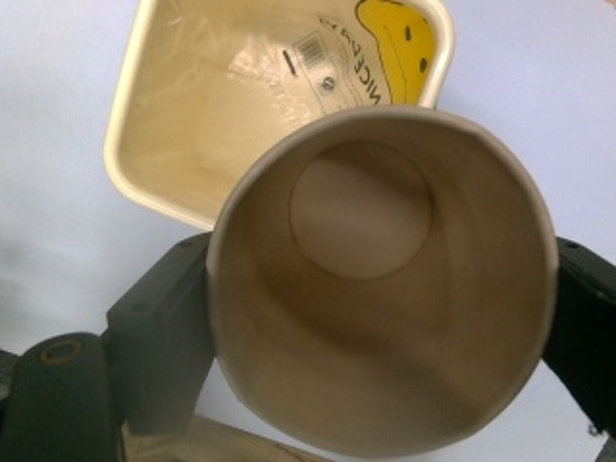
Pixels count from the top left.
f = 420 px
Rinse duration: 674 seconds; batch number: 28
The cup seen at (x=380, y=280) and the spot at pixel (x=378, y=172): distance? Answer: It comes to 4.1 centimetres.
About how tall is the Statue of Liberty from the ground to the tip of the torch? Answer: It is about 93 metres tall, including its pedestal.
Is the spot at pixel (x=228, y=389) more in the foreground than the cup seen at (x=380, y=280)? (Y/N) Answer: N.
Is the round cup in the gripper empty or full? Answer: Empty
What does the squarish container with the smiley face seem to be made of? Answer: Plastic
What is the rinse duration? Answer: 674 seconds
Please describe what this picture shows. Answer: A dark gripper holds a round beige cup over a pale surface, next to a cream-coloured container with a yellow smiley face on it.
